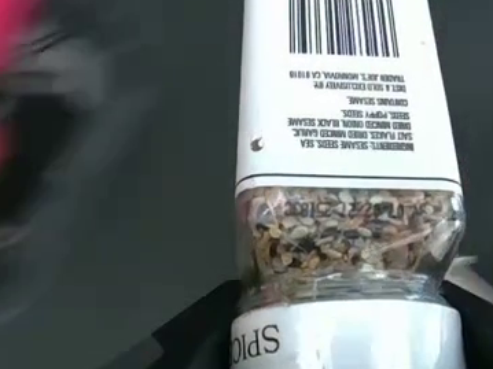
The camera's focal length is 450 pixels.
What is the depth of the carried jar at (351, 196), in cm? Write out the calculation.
Real size: about 4.3 cm
Opposite edges: (235, 196), (462, 196)
Apparent size = 462 - 235 = 227 px
Depth = focal length * real size / apparent size = 450 * 4.3 / 227 = 8.5 cm
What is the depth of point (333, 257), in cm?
7.9
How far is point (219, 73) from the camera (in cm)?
28.0
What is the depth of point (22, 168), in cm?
23.6
